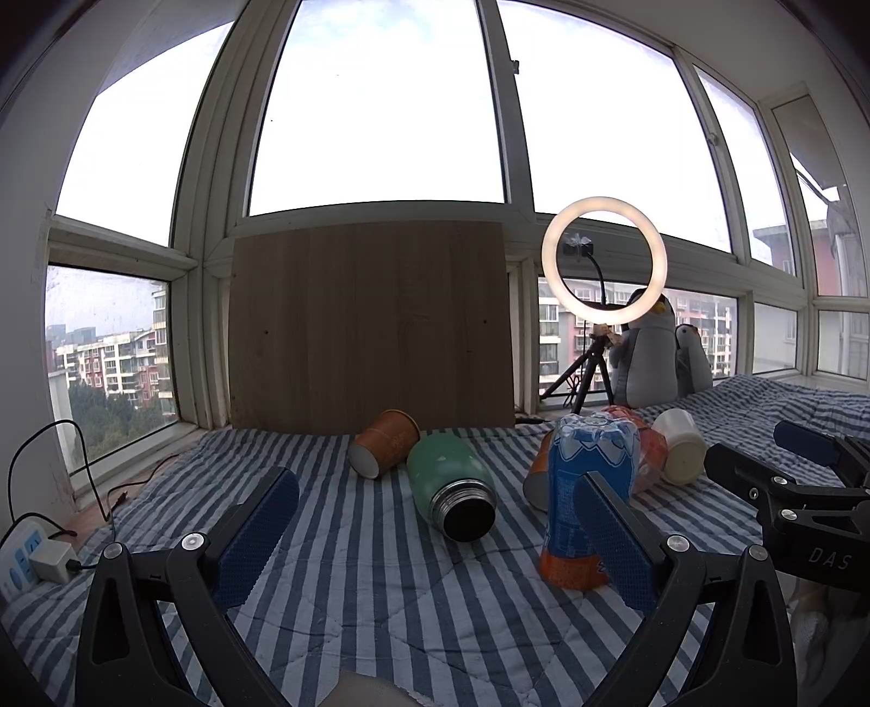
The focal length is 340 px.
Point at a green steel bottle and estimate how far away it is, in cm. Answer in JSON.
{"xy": [451, 484], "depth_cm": 26.9}
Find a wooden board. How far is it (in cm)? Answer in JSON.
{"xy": [352, 322], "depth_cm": 59.6}
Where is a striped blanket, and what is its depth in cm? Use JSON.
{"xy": [360, 588], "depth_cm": 20.9}
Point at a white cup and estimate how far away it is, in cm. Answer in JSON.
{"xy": [687, 447], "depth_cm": 30.6}
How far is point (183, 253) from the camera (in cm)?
53.0
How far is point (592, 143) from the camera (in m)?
0.680
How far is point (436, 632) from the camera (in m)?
0.167
